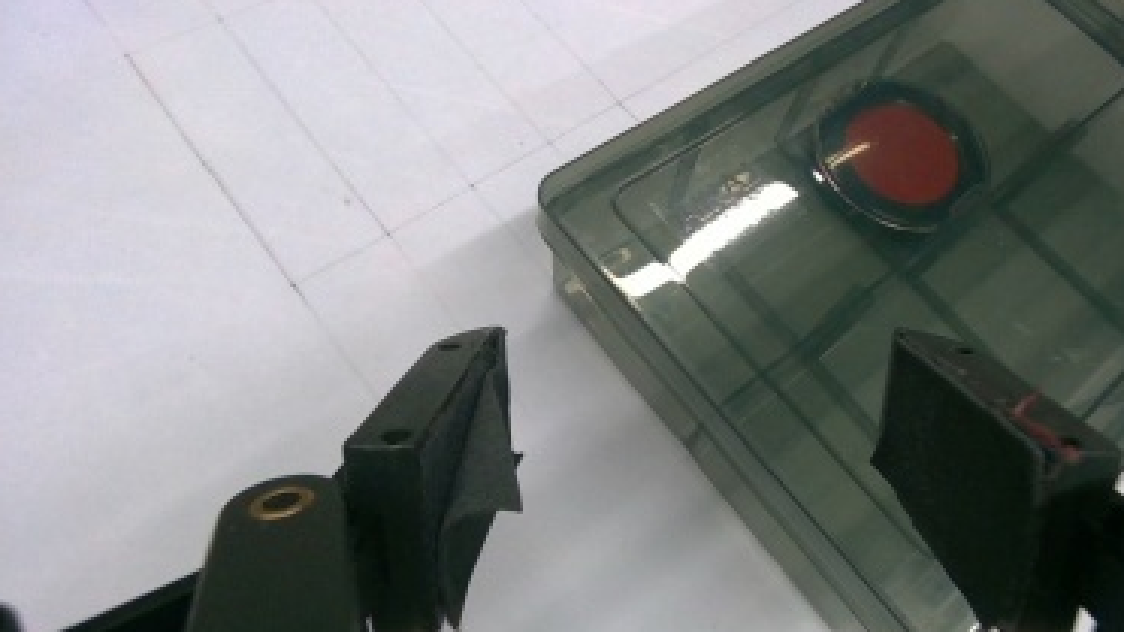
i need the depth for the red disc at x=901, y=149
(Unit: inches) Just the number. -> 9
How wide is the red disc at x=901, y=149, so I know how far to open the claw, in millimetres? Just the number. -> 39
